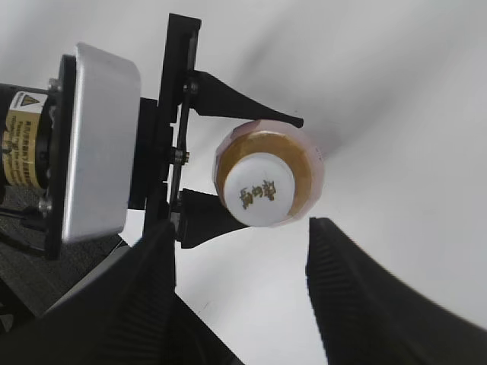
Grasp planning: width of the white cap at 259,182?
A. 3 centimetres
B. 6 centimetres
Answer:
A.
